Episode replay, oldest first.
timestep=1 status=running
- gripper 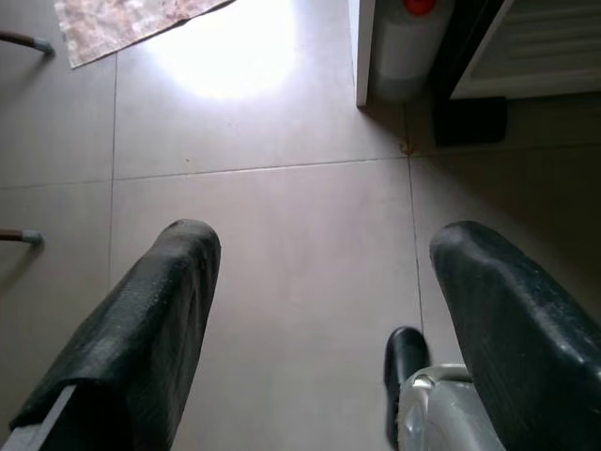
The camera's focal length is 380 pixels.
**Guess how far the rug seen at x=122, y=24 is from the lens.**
About 0.806 metres

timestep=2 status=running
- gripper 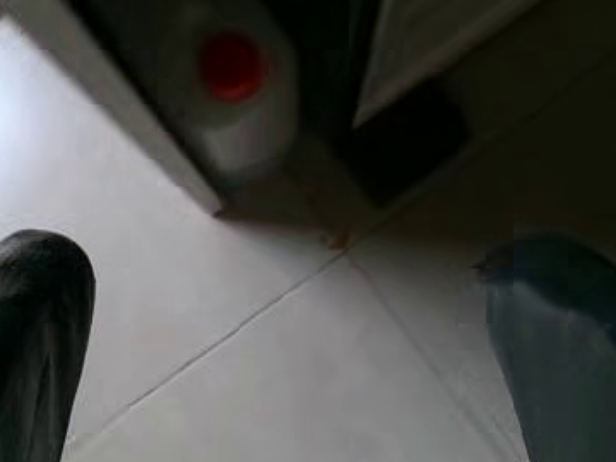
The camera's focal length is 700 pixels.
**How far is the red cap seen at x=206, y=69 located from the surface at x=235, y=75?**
About 0.020 metres

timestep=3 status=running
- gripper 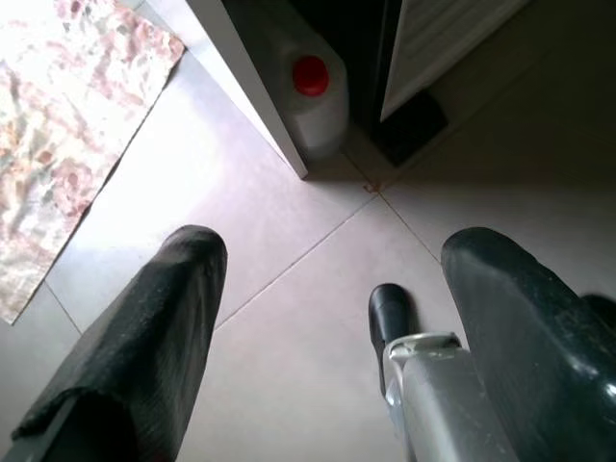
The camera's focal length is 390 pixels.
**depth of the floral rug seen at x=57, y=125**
About 0.742 metres

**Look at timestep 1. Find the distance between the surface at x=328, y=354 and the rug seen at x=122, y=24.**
About 0.792 metres

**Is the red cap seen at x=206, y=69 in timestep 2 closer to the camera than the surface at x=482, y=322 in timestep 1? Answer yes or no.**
No

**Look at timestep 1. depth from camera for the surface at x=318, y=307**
About 0.670 metres

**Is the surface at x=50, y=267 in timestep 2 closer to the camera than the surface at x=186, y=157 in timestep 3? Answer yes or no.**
Yes

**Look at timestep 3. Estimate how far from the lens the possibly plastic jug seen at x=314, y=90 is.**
About 0.439 metres

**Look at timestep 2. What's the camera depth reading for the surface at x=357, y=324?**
About 0.668 metres

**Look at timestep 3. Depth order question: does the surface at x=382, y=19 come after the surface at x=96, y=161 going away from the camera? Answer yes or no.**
No

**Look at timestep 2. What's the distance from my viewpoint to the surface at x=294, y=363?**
About 0.665 metres

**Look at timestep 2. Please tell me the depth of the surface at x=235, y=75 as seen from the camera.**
About 0.444 metres

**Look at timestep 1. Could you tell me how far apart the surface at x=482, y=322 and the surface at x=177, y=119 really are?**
About 0.776 metres

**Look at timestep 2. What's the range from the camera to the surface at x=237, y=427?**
About 0.661 metres

